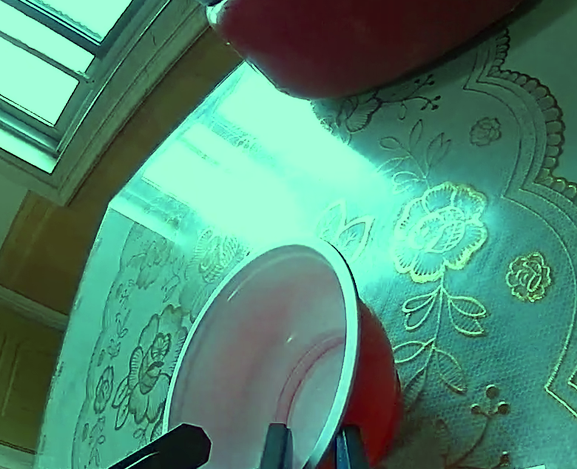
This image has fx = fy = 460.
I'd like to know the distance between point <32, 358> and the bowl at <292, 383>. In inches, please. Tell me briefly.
Straight-line distance, point <32, 358> to the bowl at <292, 383>: 111.1 inches.

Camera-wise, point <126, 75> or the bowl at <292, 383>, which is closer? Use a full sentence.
Of point <126, 75> and the bowl at <292, 383>, the shallower in depth is the bowl at <292, 383>.

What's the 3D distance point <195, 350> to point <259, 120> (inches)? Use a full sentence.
The vector from point <195, 350> to point <259, 120> has a length of 12.5 inches.

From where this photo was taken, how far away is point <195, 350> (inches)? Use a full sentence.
From the viewpoint of this photo, point <195, 350> is 8.4 inches away.

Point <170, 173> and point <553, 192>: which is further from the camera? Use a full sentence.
Comparing point <170, 173> with point <553, 192>, the object at greater depth is point <170, 173>.

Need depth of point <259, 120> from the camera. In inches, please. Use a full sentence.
Point <259, 120> appears at a camera distance of 18.7 inches.

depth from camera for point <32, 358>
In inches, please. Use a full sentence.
The distance from the camera to point <32, 358> is 95.5 inches.

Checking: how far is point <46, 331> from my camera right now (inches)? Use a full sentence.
In camera coordinates, point <46, 331> has a depth of 101.3 inches.

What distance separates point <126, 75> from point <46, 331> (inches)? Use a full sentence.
Between point <126, 75> and point <46, 331>, the distance is 76.1 inches.

